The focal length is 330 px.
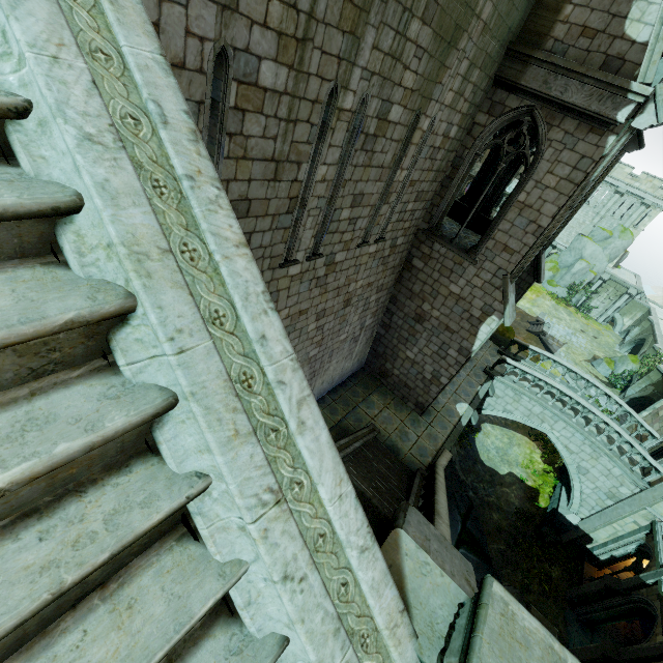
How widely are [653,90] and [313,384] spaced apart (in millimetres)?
12447

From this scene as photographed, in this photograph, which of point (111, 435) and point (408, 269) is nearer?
point (111, 435)

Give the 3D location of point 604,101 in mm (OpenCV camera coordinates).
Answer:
(6883, -5812, 8359)

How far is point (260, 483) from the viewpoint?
4.38 feet

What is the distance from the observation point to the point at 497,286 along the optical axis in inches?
457

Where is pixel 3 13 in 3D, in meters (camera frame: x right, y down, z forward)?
(-1.12, -1.09, 1.13)

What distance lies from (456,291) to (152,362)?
12627mm

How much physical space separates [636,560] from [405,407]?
14.2m

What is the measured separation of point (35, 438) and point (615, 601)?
24017 millimetres

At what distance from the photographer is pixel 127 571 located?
1.22 m

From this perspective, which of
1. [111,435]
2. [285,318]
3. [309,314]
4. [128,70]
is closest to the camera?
[111,435]

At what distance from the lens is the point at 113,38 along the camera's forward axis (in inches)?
53.5

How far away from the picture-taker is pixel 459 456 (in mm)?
22328

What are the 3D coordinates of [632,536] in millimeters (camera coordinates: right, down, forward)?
(15702, 10675, 17297)

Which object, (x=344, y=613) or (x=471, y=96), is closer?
(x=344, y=613)

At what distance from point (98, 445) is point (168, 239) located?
31.2 inches

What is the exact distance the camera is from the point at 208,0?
3621mm

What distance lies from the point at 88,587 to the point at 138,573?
0.15 meters

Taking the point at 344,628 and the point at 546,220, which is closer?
the point at 344,628

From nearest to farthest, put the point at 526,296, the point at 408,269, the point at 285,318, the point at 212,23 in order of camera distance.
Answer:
the point at 212,23
the point at 285,318
the point at 408,269
the point at 526,296

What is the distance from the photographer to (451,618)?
6.11 ft

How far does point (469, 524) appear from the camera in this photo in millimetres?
19547

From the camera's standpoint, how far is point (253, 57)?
14.2 ft
